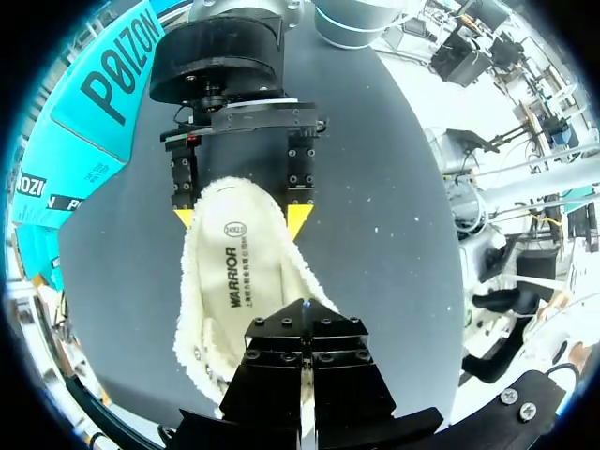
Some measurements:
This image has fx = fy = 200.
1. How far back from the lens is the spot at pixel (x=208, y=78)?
The depth is 6.6 cm.
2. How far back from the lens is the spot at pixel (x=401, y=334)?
The depth is 18.3 cm.
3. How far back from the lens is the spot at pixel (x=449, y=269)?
The depth is 19.4 cm.
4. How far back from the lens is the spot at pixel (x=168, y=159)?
The depth is 17.5 cm.
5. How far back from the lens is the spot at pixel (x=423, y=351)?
The depth is 18.4 cm.
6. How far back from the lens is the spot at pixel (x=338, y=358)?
The depth is 6.4 cm.
